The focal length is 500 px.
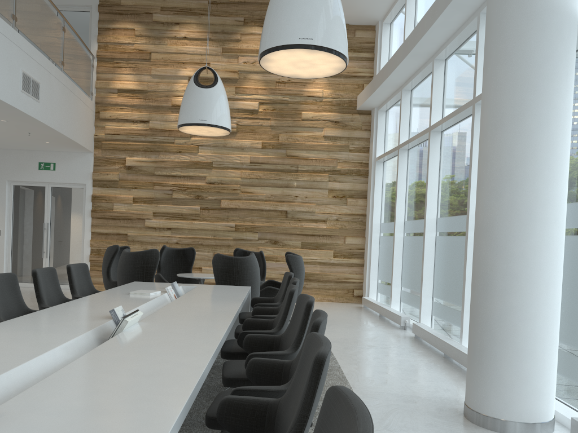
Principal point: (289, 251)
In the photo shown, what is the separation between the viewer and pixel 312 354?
2087 millimetres

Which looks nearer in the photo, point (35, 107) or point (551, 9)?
point (551, 9)

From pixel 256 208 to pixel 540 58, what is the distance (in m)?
7.91

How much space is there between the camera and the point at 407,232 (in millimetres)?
9087

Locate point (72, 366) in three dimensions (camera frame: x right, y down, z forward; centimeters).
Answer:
(-102, 54, 236)

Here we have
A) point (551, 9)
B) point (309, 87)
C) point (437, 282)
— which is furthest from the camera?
point (309, 87)

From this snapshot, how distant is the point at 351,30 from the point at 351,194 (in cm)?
362

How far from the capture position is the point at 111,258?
7.97 meters

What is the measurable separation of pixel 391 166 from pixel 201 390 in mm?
7118

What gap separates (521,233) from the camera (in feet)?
12.1

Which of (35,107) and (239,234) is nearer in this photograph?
(35,107)

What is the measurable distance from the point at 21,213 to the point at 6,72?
5184 mm

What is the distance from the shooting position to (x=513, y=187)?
3.71 metres

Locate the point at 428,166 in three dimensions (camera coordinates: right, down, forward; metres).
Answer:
(2.14, -1.31, 7.67)

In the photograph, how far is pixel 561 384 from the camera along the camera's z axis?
4.33 m

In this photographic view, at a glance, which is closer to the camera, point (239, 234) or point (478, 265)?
point (478, 265)

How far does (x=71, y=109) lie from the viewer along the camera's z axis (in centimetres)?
955

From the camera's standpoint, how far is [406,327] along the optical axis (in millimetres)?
8028

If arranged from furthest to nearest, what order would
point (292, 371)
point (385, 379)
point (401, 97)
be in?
point (401, 97), point (385, 379), point (292, 371)

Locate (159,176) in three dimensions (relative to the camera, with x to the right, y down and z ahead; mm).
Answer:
(-2892, -1663, 11177)

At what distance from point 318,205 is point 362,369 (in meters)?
6.14

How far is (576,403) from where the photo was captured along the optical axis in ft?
13.5

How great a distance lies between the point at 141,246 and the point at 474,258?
8634 millimetres
